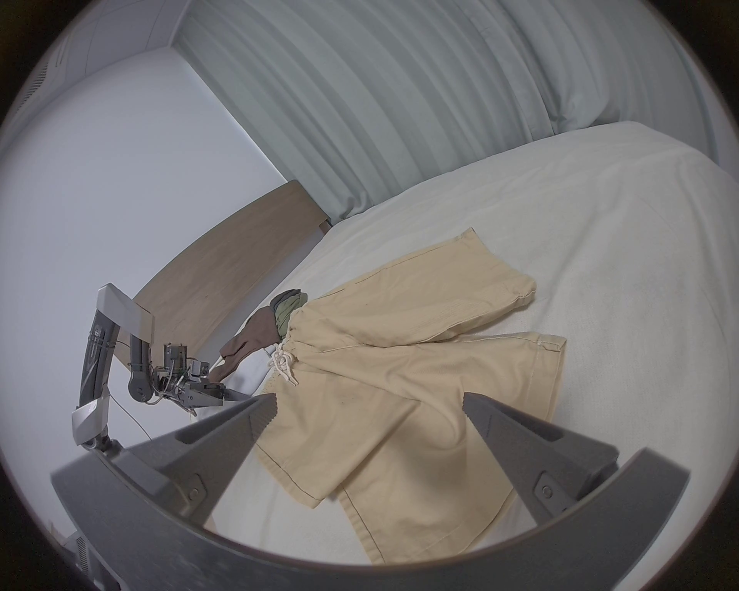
Relative to the camera, the spot at x=378, y=346 sits at a depth of 26.0 cm.
In this image, the depth of the spot at x=530, y=307 is roughly 18.1 cm.
The Euclidean distance from the spot at x=378, y=346 to the spot at x=290, y=444 measures 18.8 cm.
As far as I can tell, the spot at x=241, y=419 is 6.2 cm from the camera.
The spot at x=189, y=307 sits 75.2 cm from the camera.
The straight-line distance between the spot at x=241, y=419 and the spot at x=283, y=146 is 156.4 cm.
As far as I can tell, the spot at x=343, y=221 is 136.5 cm from the camera.
